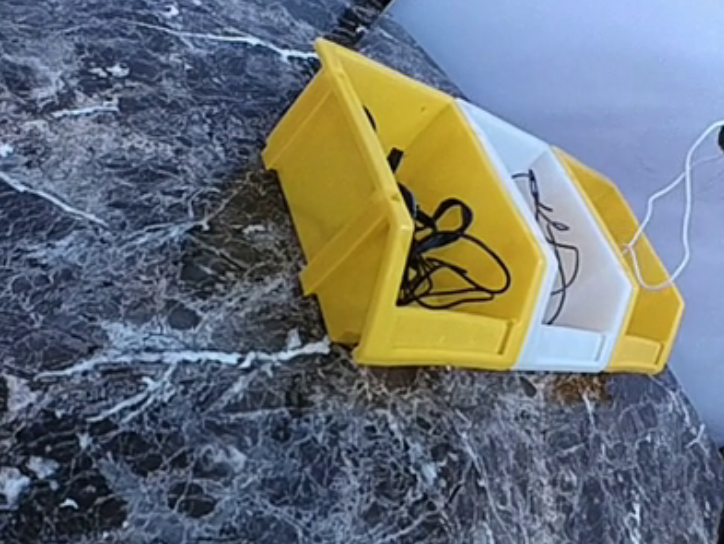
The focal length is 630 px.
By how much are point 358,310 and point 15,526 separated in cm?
18.0

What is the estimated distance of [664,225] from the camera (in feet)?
2.203

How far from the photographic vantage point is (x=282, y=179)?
36.7 centimetres

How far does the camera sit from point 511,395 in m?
0.396

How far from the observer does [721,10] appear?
578 millimetres

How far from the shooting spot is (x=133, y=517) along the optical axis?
20.1 cm

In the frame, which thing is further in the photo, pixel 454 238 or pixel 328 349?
pixel 454 238

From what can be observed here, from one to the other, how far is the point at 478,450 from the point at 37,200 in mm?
263

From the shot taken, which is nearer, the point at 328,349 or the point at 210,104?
the point at 328,349

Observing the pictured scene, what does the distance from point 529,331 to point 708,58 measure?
1.514ft

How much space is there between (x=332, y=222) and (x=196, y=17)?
8.93 inches

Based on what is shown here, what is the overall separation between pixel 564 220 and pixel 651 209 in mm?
280

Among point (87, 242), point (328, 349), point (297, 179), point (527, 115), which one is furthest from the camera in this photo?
point (527, 115)

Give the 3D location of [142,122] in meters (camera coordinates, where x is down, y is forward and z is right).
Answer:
(-0.085, 0.331, -0.120)

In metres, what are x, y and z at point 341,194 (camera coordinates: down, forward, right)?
(-0.039, 0.321, -0.010)

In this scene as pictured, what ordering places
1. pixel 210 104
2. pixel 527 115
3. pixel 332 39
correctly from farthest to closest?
pixel 527 115 > pixel 332 39 > pixel 210 104

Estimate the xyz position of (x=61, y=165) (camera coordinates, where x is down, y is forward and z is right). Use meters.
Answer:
(-0.053, 0.276, -0.142)

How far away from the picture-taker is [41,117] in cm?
28.5

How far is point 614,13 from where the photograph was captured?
650 mm

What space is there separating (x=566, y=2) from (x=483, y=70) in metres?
0.139

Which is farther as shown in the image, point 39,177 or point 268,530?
point 39,177

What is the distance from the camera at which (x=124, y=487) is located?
206 mm

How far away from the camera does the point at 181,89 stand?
1.220ft
